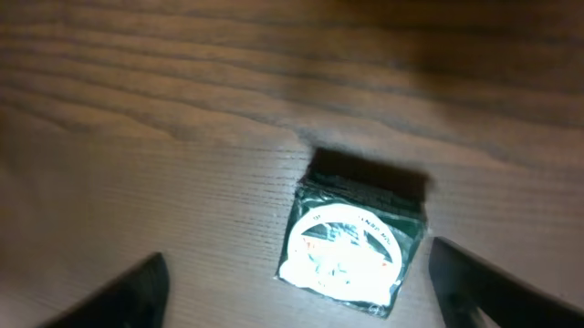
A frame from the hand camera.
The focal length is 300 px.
which one is more distant the surface at (x=245, y=257) or the surface at (x=447, y=172)
the surface at (x=245, y=257)
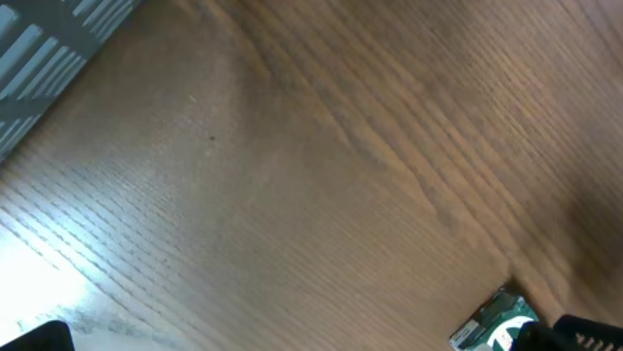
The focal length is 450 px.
which one is more distant the surface at (x=142, y=216) or the surface at (x=563, y=73)
the surface at (x=563, y=73)
